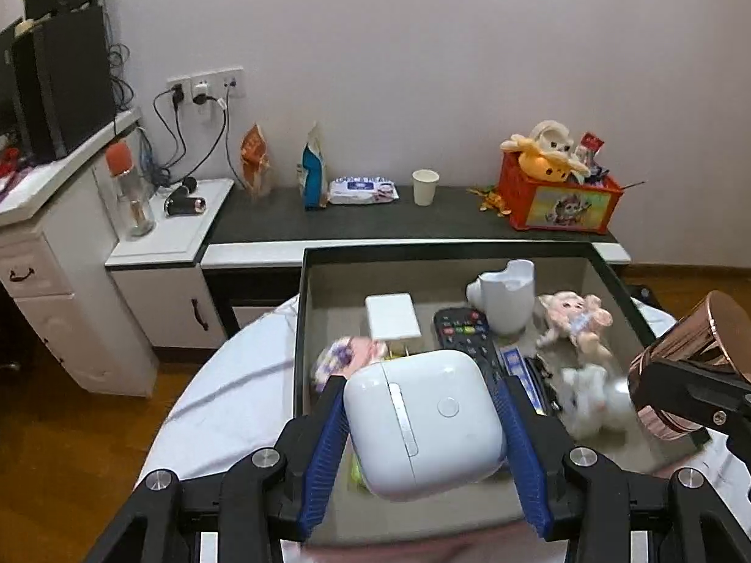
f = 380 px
Q1. Is the white earbud case small enough across to fit a 8 cm opening?
A1. Yes.

Q2. Camera-to-remote range? Tell me briefly.
A2. The depth is 31.0 cm.

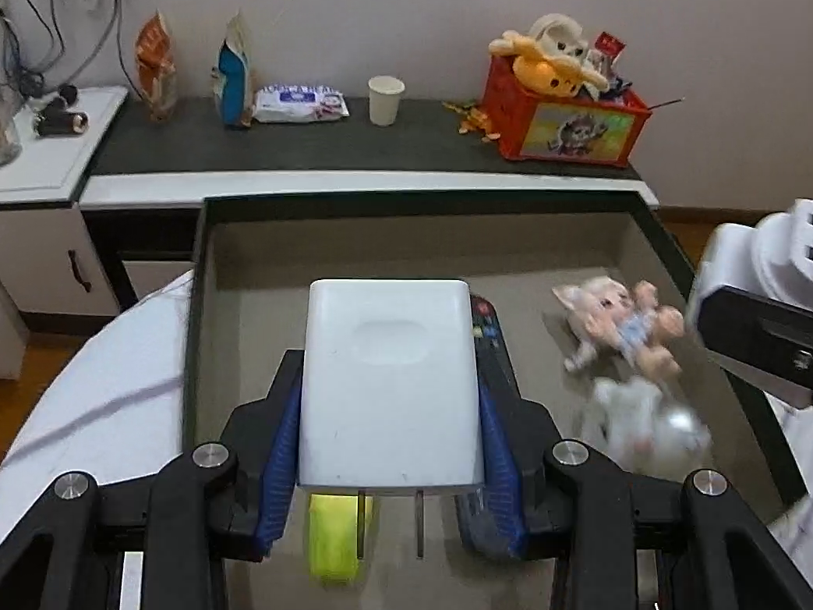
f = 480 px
Q3. Camera-to-grey tray range? Tell me briefly.
A3. The depth is 27.5 cm.

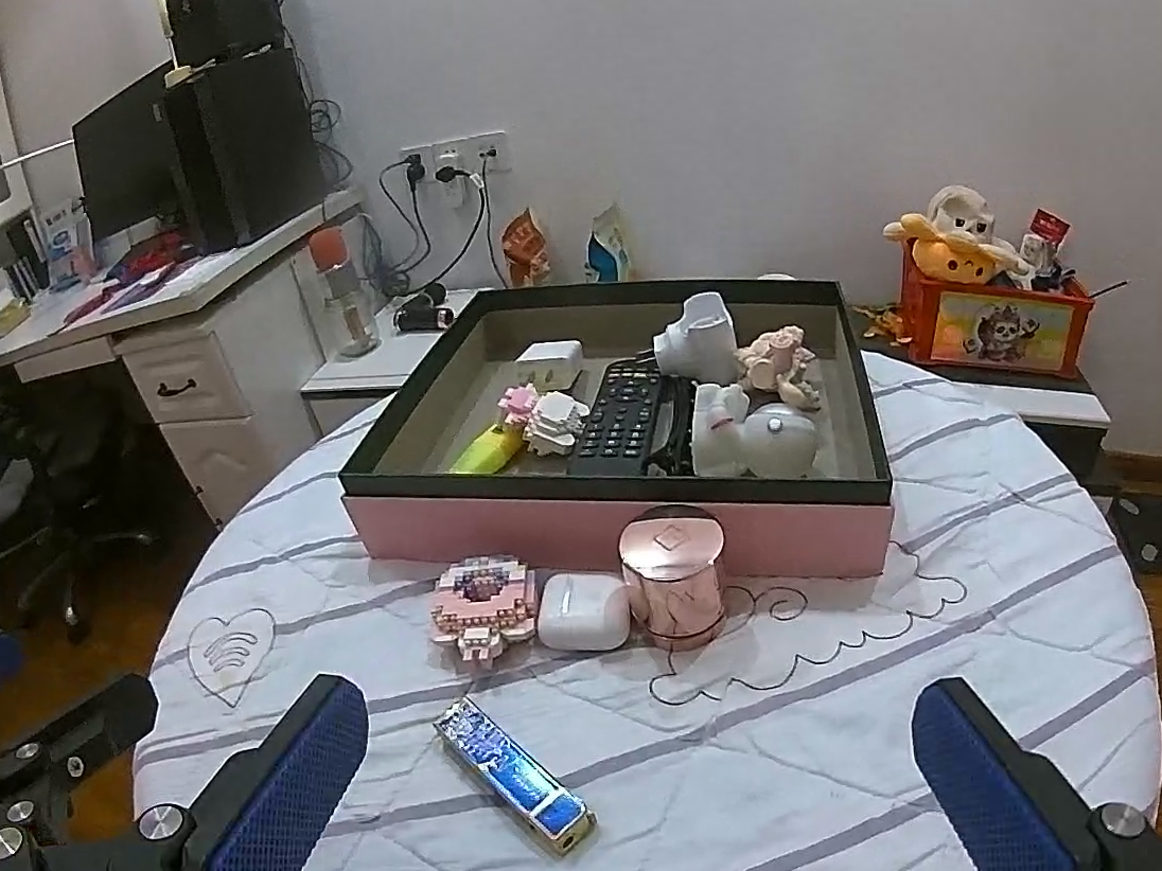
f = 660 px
Q4. Camera-to-shiny pink jar range? Tell me briefly.
A4. The depth is 26.7 cm.

